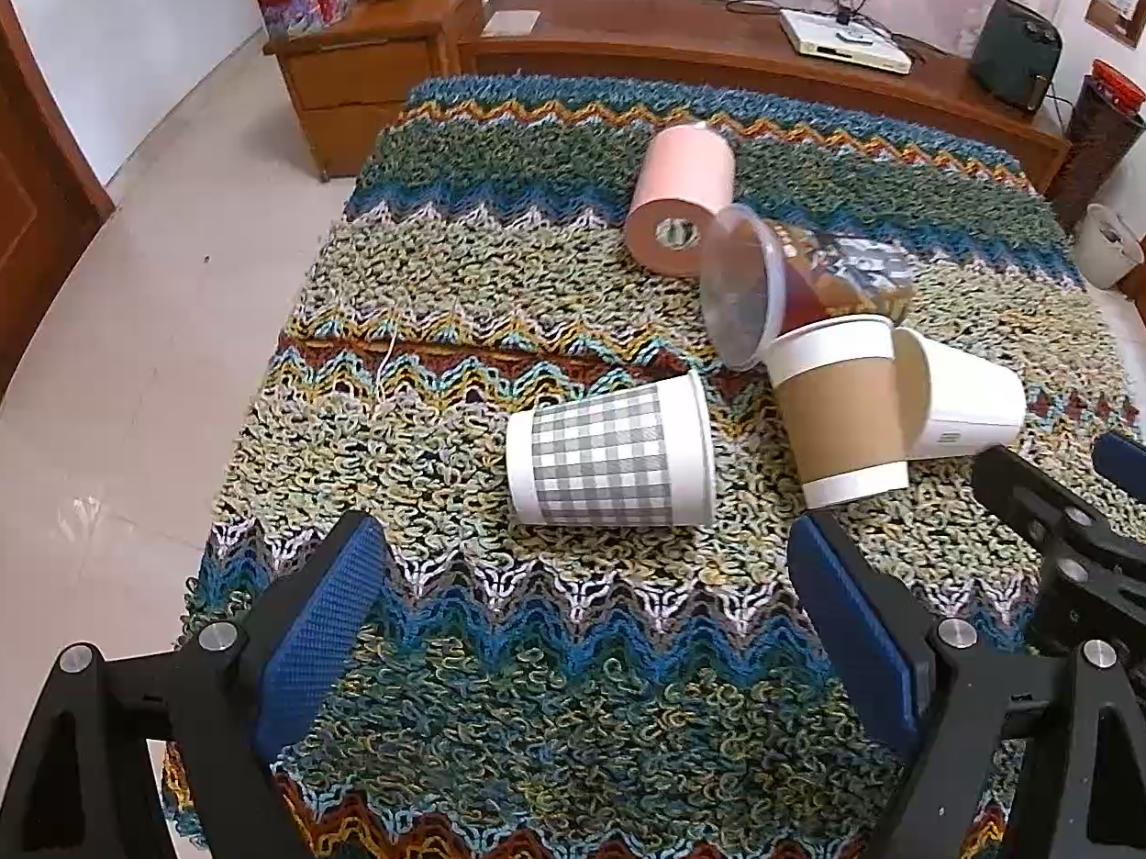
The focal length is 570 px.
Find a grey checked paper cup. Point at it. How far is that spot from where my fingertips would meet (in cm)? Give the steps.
Where the fingertips would meet: pixel (580, 512), depth: about 13.1 cm
Grey checked paper cup: pixel (611, 453), depth: about 22.3 cm
Forward = object depth - fingertip depth = 22.3 - 13.1 = 9.2 cm
Right of the fingertips: about 1.2 cm
Down from the fingertips: about 0.0 cm
Distance = sqrt(forward^2 + right^2 + down^2) = sqrt(9.2^2 + 1.2^2 + 0.0^2) = 9.3 cm
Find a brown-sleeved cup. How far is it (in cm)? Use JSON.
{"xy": [840, 407], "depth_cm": 23.8}
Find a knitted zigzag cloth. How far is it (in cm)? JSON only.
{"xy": [579, 669], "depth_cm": 23.1}
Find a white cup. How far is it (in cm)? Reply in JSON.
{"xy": [960, 398], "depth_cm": 23.4}
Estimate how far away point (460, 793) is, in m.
0.196
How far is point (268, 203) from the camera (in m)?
1.415
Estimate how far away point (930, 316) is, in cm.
33.8
